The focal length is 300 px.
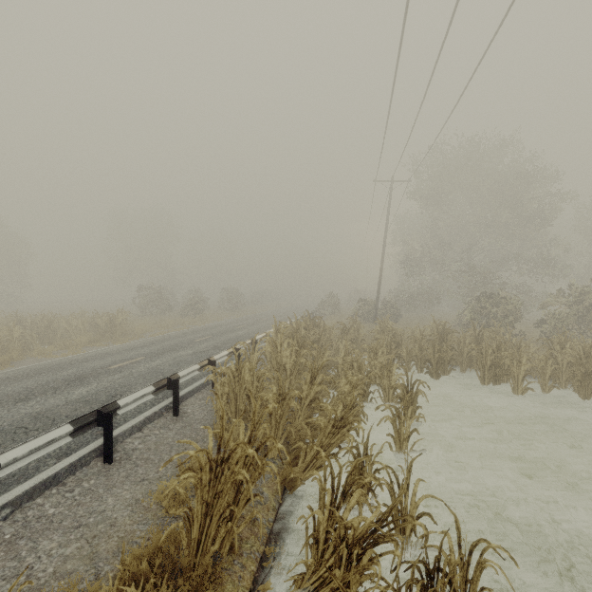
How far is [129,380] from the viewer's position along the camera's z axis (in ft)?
30.2

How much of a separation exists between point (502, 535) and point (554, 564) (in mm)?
638

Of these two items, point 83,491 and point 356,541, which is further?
point 83,491

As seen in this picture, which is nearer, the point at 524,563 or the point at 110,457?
the point at 524,563

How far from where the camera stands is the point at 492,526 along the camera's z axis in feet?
16.3

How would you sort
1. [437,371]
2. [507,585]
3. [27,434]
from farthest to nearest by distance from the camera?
[437,371], [27,434], [507,585]

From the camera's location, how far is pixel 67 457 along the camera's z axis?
5176mm

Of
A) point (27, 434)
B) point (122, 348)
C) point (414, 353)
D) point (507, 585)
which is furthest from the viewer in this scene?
point (122, 348)

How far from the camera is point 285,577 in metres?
3.71

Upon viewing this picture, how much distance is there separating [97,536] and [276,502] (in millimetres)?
2325

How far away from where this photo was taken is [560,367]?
30.9 feet

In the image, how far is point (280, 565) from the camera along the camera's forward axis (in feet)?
12.1

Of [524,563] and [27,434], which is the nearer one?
[524,563]

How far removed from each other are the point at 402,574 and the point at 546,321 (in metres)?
17.4

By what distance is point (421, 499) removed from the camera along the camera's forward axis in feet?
13.0

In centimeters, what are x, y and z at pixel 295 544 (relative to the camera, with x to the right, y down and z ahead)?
(-1, 344, 422)

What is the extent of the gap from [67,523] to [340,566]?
350cm

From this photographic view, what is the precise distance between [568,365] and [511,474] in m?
6.14

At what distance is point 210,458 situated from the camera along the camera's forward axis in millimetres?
3018

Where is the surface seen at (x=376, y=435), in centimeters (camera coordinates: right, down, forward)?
(212, 370, 803)
